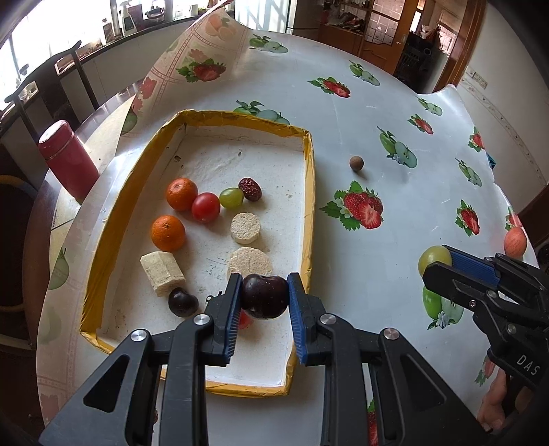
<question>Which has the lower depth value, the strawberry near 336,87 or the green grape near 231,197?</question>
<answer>the green grape</answer>
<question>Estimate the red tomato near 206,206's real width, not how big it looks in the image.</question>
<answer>approx. 3.0 cm</answer>
